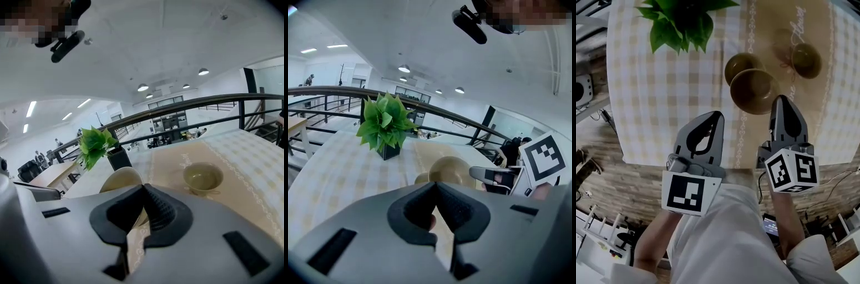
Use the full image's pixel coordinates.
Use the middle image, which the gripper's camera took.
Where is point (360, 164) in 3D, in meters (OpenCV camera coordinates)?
(-0.268, 0.090, 0.271)

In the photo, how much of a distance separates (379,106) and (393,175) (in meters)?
0.24

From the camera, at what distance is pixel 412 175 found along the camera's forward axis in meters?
0.33

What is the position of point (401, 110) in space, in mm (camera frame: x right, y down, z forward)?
(-85, -94, 235)

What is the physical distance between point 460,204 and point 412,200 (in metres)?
0.04

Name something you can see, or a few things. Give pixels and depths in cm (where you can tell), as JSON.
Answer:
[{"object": "bowls", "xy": [450, 169]}, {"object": "plant", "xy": [386, 122], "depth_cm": 18.5}]

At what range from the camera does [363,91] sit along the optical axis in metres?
0.51

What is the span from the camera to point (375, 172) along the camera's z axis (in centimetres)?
27.5

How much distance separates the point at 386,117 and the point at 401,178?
8.91 inches

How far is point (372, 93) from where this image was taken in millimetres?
542

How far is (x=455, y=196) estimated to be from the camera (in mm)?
69

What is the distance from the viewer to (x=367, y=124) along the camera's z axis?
0.18 metres

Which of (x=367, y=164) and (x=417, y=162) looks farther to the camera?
(x=417, y=162)

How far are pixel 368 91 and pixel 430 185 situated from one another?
798 millimetres

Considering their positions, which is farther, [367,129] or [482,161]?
[482,161]

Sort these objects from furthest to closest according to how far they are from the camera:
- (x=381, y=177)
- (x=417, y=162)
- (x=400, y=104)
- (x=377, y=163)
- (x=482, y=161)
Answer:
1. (x=482, y=161)
2. (x=417, y=162)
3. (x=377, y=163)
4. (x=381, y=177)
5. (x=400, y=104)

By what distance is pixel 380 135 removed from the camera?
0.617ft

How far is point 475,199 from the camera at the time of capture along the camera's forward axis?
5.7cm
